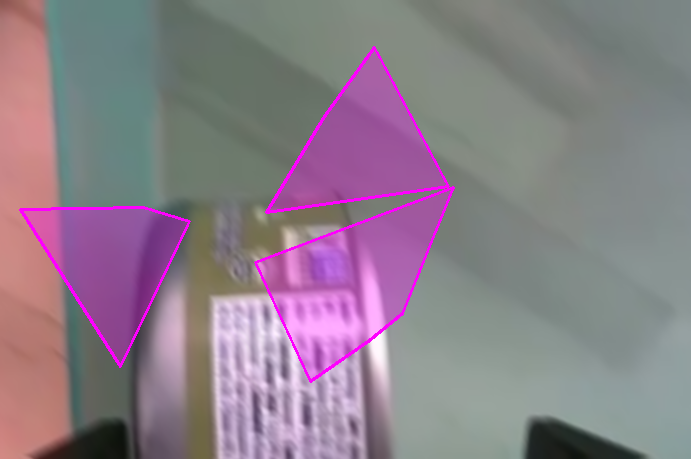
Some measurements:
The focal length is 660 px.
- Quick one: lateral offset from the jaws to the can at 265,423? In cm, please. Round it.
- Left 1 centimetre.
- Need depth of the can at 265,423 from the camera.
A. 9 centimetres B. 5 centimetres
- A
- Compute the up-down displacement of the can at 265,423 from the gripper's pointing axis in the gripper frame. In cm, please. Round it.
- Up 1 centimetre.
